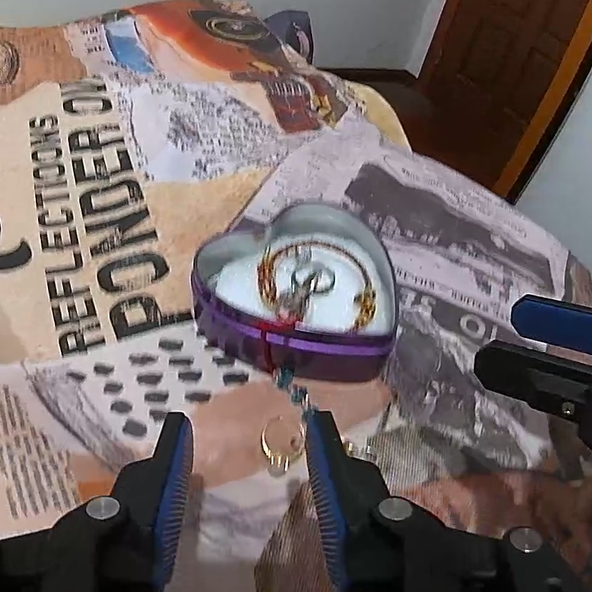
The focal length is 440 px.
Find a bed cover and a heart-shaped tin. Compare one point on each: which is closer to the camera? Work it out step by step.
Bed cover: at (1, 204), depth ≈ 24.8 cm
Heart-shaped tin: at (316, 353), depth ≈ 18.9 cm
Comparison: 18.9 < 24.8
Closer: heart-shaped tin
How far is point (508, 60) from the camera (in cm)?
142.8
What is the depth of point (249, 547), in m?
0.145
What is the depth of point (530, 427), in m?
0.194
